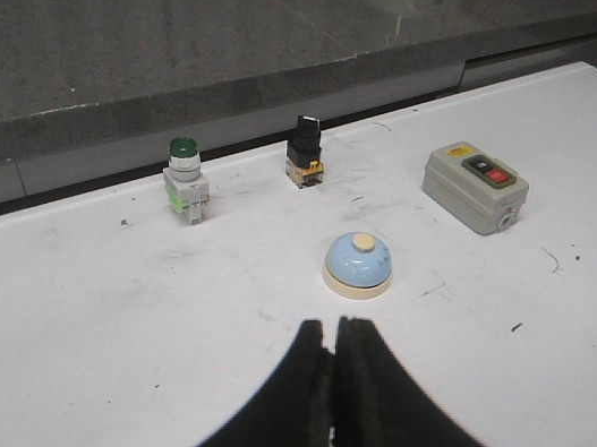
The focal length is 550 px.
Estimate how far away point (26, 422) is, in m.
0.368
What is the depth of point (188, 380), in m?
0.406
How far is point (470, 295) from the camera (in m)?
0.505
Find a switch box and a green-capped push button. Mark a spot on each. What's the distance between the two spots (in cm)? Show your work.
Switch box: pixel (470, 183), depth ≈ 55.7 cm
Green-capped push button: pixel (184, 147), depth ≈ 48.7 cm
Offset in the image plane ≈ 26.8 cm
Depth offset = 55.7 - 48.7 = 7.0 cm
Distance = √(offset in the image plane² + depth offset²) = √(26.8² + 7.0²) = 27.7 cm
